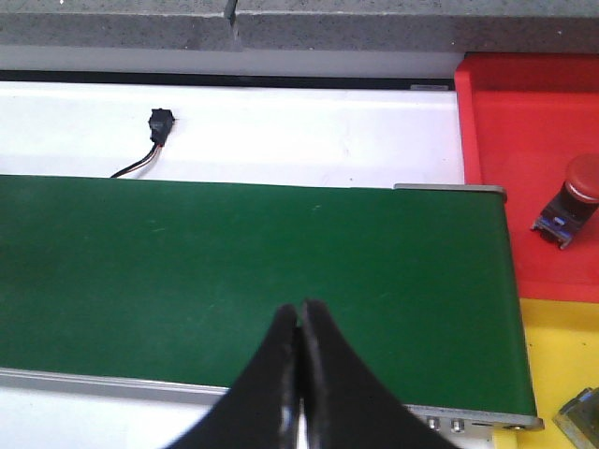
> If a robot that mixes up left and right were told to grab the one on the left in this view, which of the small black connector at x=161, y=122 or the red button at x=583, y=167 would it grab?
The red button.
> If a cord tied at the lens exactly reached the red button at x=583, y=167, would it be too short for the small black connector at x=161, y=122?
Yes.
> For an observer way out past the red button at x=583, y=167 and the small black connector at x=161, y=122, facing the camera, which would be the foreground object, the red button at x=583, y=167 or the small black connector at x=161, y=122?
The small black connector.
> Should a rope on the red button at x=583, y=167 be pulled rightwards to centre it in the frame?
No.
